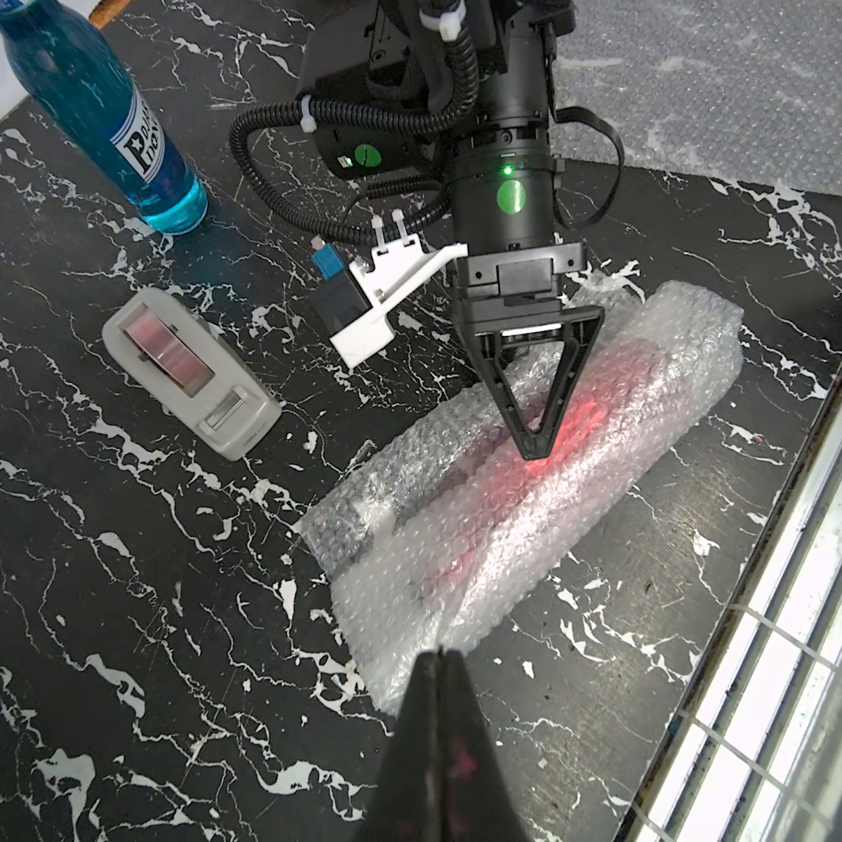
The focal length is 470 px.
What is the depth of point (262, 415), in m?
0.329
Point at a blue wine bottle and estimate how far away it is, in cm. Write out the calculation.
Position in the image: (66, 65)
Edge pixels: (63, 130), (133, 81)
Size in pixels = sqrt((133 - 63)^2 + (130 - 81)^2) = 85 px
Physical size ≈ 5.0 cm
Distance from the camera = focal length * physical size / size in pixels = 470 * 5.0 / 85 = 27.6 cm
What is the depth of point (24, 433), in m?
0.348
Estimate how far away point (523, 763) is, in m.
0.290
